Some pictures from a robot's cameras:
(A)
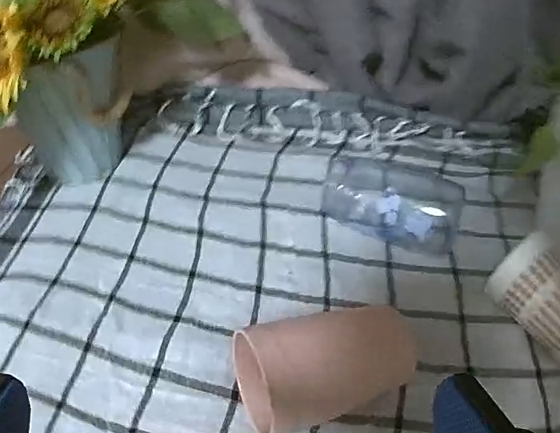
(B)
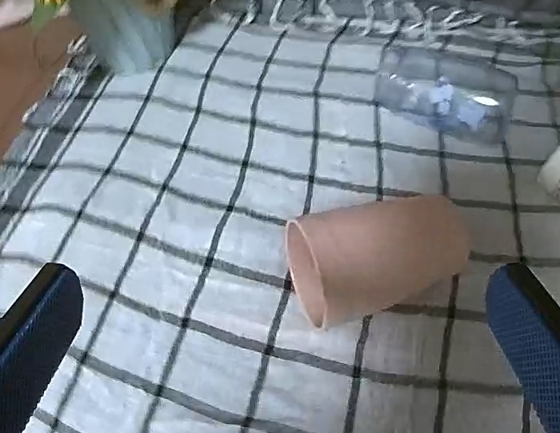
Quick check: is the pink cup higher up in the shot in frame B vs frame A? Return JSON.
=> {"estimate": "yes"}
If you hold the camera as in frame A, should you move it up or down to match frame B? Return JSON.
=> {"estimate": "down"}
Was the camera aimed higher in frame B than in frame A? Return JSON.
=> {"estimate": "no"}
